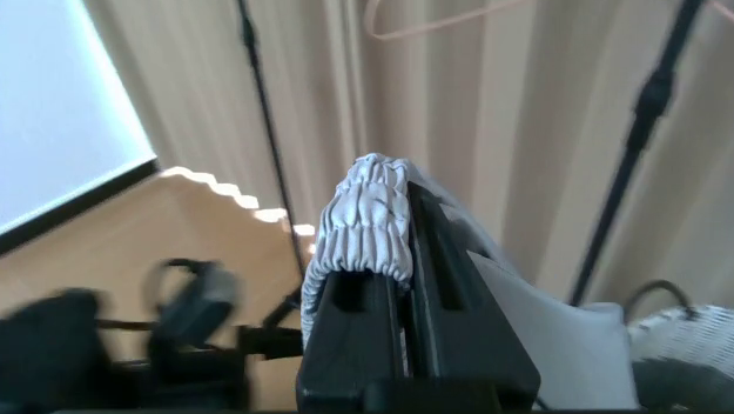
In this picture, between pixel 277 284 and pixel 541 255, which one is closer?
pixel 541 255

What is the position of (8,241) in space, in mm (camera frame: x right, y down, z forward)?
(-1544, 150, 1605)

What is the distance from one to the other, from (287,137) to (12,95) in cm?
126.4

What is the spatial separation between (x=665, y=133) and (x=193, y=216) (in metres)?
1.65

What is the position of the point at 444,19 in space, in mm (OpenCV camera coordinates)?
(143, -344, 692)

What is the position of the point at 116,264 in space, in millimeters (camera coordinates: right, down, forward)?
(-994, 227, 1492)

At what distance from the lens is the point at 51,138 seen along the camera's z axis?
1.64 m

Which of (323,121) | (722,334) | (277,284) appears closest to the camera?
(722,334)

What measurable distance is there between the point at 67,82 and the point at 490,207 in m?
1.83

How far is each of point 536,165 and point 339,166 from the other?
59.1 centimetres

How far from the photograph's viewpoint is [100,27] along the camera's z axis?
1550 mm

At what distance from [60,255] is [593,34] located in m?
1.97

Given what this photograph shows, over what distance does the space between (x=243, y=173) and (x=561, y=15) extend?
1222 mm

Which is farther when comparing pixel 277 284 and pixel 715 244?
pixel 277 284

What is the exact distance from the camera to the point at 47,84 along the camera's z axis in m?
1.57

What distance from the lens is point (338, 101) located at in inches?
38.17

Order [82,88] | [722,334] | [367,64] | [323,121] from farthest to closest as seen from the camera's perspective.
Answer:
[82,88]
[323,121]
[367,64]
[722,334]

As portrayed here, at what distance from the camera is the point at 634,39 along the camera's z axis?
0.56m

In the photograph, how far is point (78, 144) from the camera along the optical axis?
68.11 inches

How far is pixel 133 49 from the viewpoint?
1.50 meters

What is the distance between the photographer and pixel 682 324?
62.3 centimetres

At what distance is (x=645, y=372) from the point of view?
0.72 m
